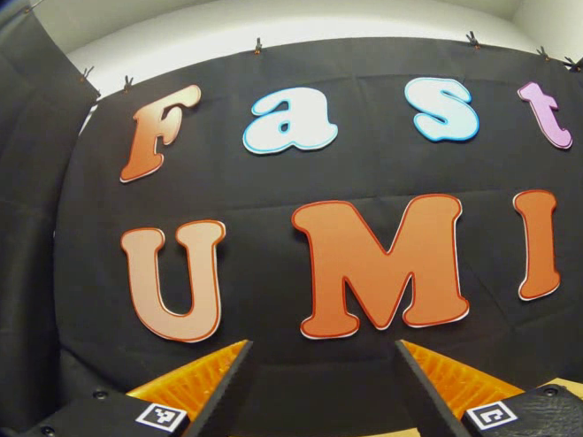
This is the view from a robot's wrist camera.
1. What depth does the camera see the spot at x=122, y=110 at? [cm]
Approximately 87.6 cm.
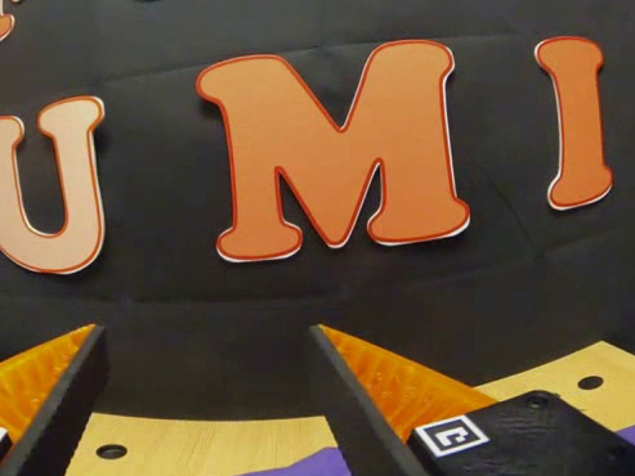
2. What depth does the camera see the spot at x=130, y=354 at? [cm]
Approximately 66.5 cm.
